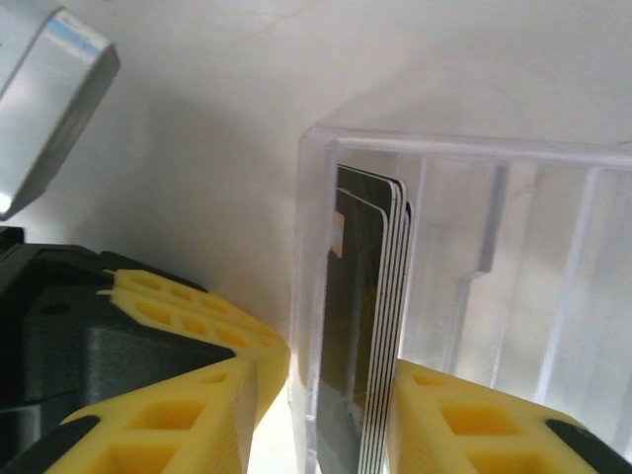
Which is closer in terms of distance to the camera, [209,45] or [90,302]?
[90,302]

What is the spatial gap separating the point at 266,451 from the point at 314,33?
161 millimetres

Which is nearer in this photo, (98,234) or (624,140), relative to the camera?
(624,140)

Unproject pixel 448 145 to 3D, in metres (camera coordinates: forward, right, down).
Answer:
(0.119, 0.041, -0.028)

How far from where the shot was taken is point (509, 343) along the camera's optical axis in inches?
5.04

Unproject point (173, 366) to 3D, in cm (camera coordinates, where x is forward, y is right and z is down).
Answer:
(9.5, -3.5, 3.2)

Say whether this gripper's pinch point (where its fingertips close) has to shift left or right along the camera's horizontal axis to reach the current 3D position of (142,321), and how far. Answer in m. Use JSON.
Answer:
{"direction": "left", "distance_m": 0.043}

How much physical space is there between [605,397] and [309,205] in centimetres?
11.5

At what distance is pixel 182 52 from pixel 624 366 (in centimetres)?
17.7

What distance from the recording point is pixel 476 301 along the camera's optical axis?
128mm

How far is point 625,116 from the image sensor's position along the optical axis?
107 millimetres

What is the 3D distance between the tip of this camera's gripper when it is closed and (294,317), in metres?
0.05

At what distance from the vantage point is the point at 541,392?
12.9cm

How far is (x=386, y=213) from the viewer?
0.247 feet

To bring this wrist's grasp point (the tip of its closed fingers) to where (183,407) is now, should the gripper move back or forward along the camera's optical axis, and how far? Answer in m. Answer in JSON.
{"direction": "back", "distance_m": 0.023}

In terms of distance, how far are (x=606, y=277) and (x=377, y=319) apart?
8.5 cm

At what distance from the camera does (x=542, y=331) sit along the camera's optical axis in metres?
0.12

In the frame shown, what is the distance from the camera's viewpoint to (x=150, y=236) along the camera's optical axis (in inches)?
5.93

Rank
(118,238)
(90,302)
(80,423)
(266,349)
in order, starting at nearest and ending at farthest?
(80,423)
(90,302)
(266,349)
(118,238)

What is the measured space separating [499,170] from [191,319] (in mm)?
101

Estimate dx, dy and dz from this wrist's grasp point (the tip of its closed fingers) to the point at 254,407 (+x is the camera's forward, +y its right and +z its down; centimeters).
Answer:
(-0.2, -1.6, 0.7)

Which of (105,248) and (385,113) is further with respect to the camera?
(105,248)

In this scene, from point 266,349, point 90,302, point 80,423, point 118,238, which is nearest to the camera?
point 80,423

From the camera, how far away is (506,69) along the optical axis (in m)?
0.11

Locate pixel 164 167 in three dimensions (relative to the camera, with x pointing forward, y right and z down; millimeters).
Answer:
(142, -55, -26)

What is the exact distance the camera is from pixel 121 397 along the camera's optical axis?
7.0 cm

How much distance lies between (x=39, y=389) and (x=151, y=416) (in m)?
0.04
